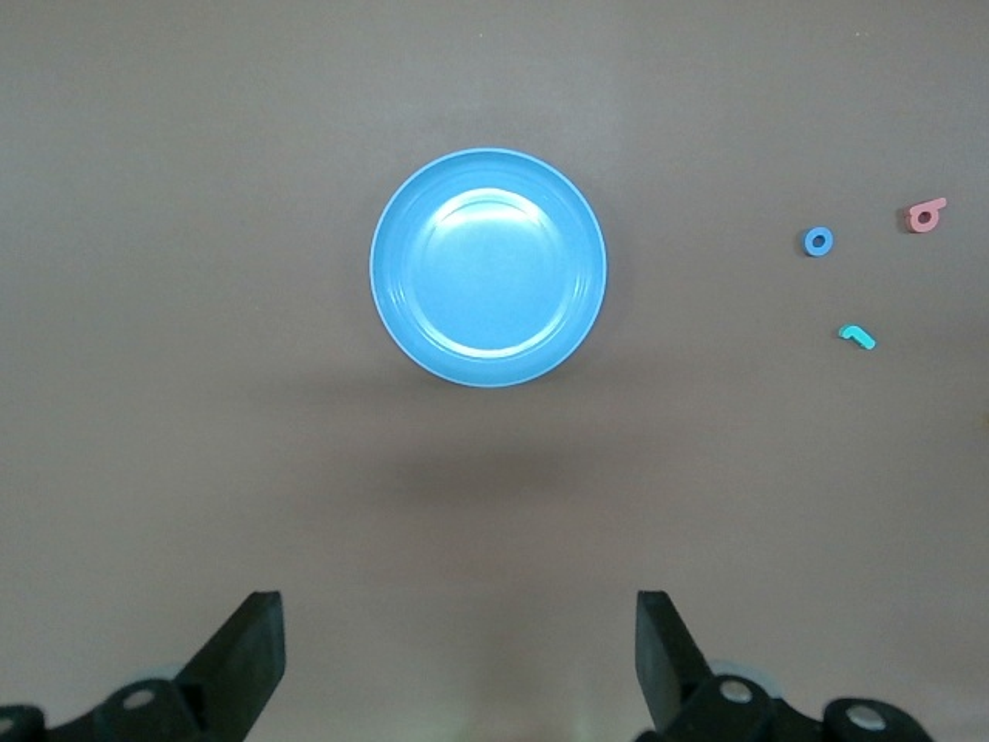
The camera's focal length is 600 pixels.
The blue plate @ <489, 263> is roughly 19.7 centimeters across.
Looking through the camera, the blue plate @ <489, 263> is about 51.7 centimeters away.
